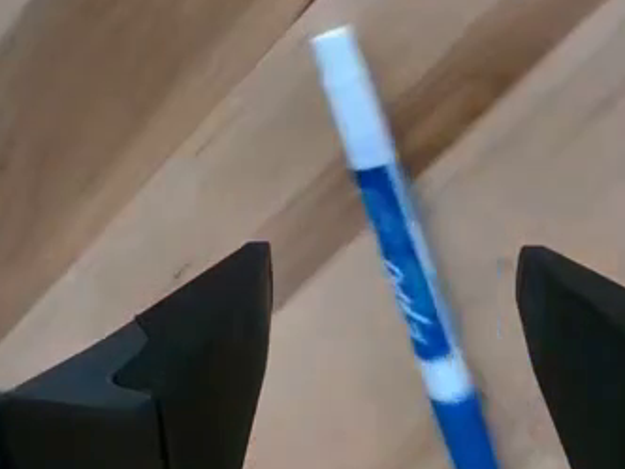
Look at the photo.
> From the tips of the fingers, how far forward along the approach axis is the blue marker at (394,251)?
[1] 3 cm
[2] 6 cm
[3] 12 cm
[1]
